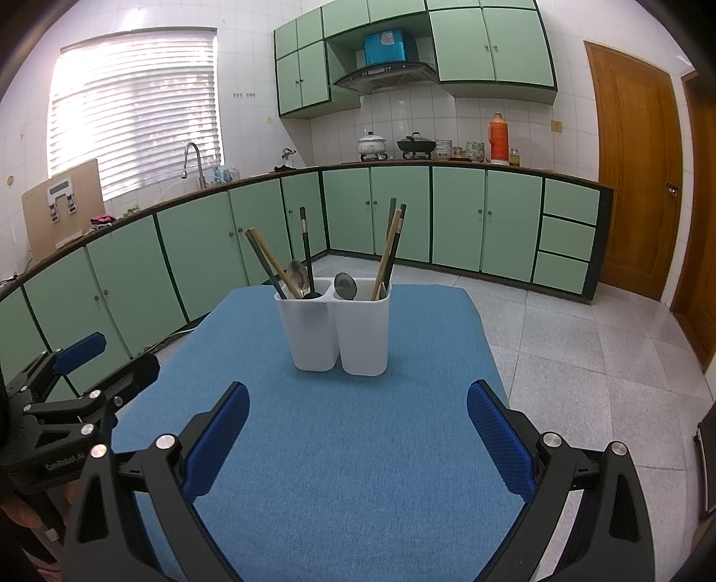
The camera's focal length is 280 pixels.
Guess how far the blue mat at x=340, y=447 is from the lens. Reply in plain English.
The blue mat at x=340, y=447 sits about 28.4cm away.

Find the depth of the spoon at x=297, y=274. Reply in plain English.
Somewhere near 38.0cm.

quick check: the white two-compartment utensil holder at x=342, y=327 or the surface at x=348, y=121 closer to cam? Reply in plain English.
The white two-compartment utensil holder at x=342, y=327 sits closer.

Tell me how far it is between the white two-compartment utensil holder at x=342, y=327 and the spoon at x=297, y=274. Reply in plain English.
The distance is about 10.1cm.

